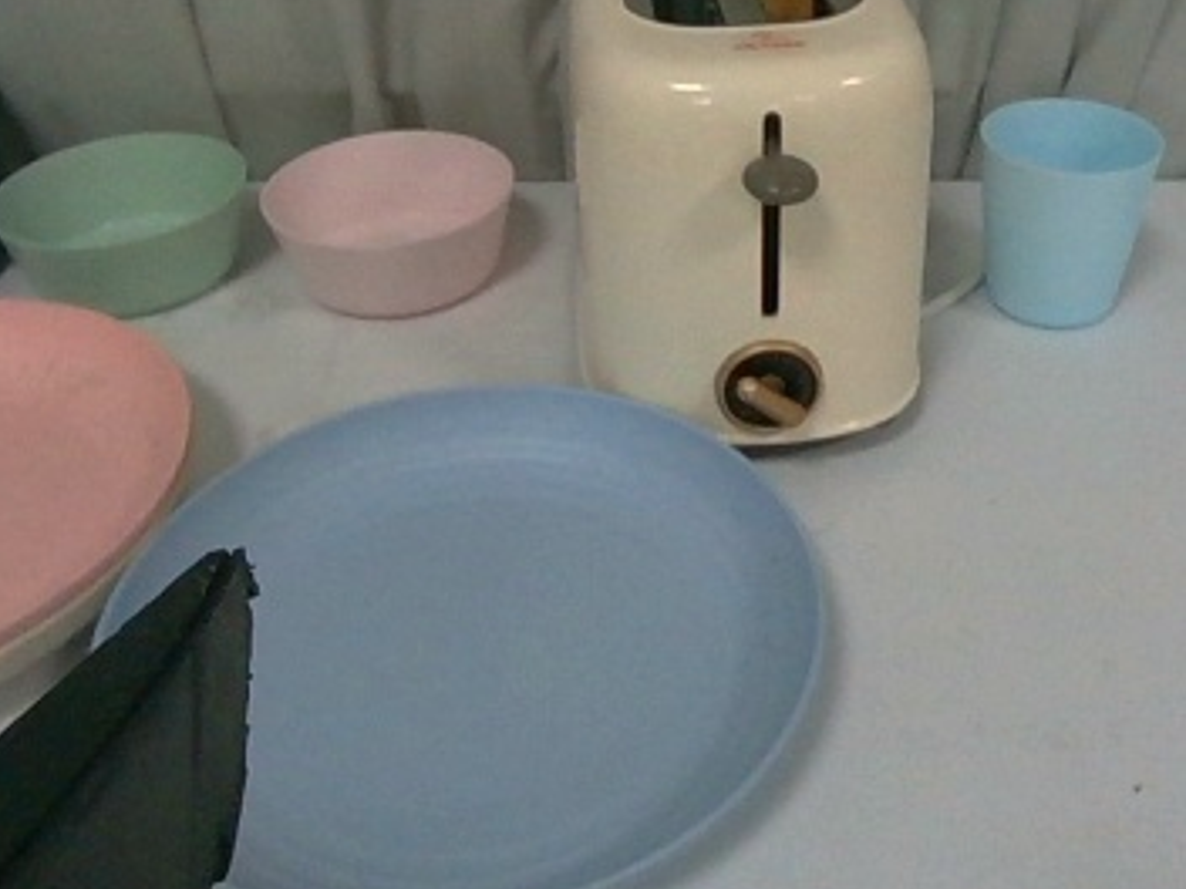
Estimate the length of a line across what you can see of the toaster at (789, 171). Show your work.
Real size ≈ 12.5 cm
Edge pixels: (574, 171), (928, 171)
Size in pixels = 928 − 574 = 354 px
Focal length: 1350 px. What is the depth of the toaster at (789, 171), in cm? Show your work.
Depth = focal length × real size ÷ size in pixels = 1350 × 12.5 ÷ 354 = 47.7 cm
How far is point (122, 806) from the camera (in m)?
0.079
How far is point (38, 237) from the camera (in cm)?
63.3
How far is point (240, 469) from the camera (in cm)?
47.1
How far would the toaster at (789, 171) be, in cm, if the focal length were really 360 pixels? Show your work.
Depth = focal length × real size ÷ size in pixels = 360 × 12.5 ÷ 354 = 12.7 cm
